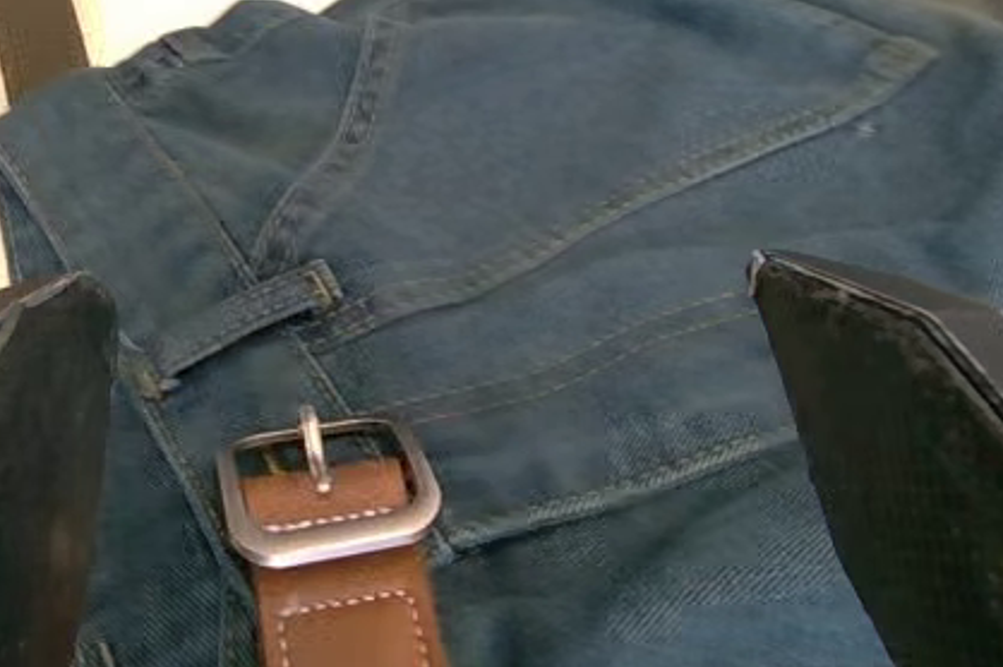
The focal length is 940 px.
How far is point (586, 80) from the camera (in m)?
0.28
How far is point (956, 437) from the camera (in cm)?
6.8
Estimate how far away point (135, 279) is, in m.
0.24
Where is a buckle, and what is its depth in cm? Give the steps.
Pixel: (370, 533)
Endpoints: (223, 502), (426, 462)
Size in pixels = √((426 - 223)² + (502 - 462)²) = 207 px
True size ≈ 3.8 cm
Distance = focal length · true size / size in pixels = 940 · 3.8 / 207 = 17.3 cm
